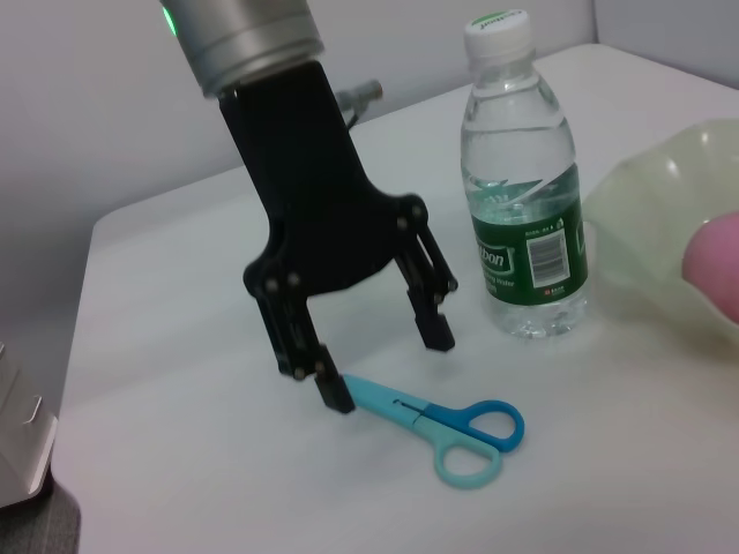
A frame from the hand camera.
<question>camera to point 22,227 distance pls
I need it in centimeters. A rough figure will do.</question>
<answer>74 cm</answer>
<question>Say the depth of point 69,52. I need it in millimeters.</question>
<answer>674 mm</answer>
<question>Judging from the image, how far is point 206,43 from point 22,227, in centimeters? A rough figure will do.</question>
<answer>57 cm</answer>
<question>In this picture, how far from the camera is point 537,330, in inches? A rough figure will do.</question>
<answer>16 in</answer>
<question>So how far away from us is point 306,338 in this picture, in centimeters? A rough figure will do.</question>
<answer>31 cm</answer>
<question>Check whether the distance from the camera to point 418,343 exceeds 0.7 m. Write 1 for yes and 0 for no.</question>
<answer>0</answer>
